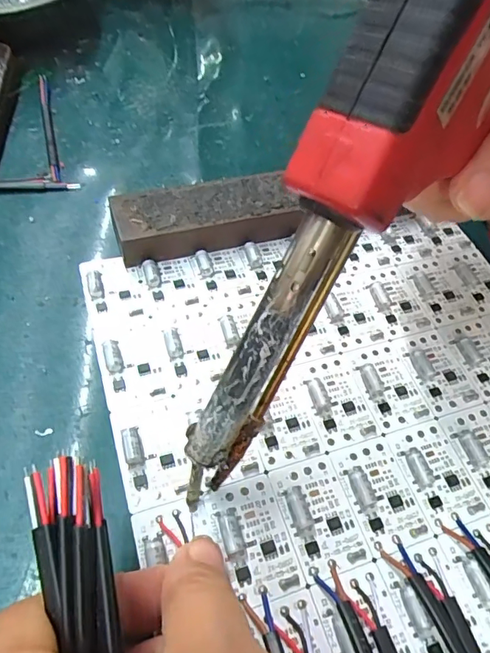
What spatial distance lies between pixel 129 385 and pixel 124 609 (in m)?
0.083

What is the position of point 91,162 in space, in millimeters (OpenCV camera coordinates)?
(-86, -92, 268)

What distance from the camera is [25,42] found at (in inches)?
12.11

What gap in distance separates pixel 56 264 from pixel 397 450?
17.5cm

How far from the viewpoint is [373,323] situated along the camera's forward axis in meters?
0.223

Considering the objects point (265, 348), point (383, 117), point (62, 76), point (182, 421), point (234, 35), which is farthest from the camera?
point (234, 35)

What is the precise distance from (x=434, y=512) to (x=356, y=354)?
0.070 m

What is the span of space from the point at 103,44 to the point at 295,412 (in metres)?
0.314

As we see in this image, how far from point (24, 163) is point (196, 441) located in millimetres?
201

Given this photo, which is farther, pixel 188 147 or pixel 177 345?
pixel 188 147

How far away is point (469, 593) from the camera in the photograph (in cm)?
16.3

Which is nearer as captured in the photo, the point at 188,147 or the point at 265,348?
the point at 265,348

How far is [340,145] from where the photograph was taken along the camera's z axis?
0.394 ft

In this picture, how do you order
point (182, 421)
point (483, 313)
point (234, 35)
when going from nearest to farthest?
point (182, 421) → point (483, 313) → point (234, 35)

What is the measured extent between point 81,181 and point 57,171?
14 millimetres

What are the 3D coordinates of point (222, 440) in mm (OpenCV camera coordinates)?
(-7, 35, 147)

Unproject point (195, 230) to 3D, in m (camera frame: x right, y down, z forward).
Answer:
(-0.023, -0.045, 0.224)

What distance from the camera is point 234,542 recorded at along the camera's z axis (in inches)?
6.24

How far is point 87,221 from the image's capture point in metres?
0.245

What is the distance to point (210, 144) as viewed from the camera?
290 millimetres

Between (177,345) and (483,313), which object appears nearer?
(177,345)

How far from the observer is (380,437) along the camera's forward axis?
19.2cm

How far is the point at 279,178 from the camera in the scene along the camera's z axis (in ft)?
0.817
